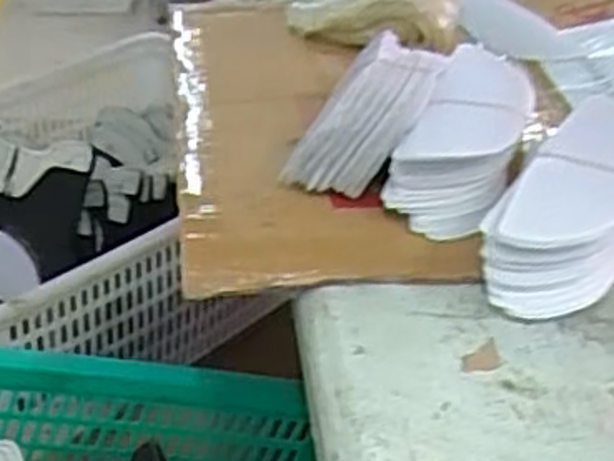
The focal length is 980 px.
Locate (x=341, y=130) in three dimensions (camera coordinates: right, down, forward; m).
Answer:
(0.023, -0.070, 0.696)

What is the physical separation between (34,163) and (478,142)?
1.934 feet

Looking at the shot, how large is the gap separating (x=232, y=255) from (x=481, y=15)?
423mm

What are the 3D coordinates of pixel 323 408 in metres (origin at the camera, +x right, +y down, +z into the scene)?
(0.008, 0.096, 0.531)

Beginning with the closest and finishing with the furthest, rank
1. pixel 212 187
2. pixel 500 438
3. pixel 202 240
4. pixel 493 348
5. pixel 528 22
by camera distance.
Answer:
pixel 500 438 < pixel 493 348 < pixel 202 240 < pixel 212 187 < pixel 528 22

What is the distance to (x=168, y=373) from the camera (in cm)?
76.3

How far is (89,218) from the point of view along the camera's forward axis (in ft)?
3.490

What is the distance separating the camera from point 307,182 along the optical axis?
0.690 meters

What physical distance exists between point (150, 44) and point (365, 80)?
73.8 cm

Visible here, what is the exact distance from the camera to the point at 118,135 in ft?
4.205

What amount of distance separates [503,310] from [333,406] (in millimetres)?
130

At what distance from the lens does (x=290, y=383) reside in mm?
810

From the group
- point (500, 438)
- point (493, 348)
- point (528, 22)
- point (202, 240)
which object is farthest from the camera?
point (528, 22)

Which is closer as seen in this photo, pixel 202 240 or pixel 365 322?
pixel 365 322

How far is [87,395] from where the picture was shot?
0.755m

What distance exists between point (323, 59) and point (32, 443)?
0.431 metres

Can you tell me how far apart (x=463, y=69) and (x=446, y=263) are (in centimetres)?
18.6

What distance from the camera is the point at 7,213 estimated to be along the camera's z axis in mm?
1092

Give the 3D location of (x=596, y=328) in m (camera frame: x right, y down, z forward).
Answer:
(0.167, 0.058, 0.594)

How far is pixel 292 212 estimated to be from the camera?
678mm

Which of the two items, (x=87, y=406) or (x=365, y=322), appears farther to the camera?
(x=87, y=406)

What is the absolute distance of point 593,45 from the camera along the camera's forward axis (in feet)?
3.034
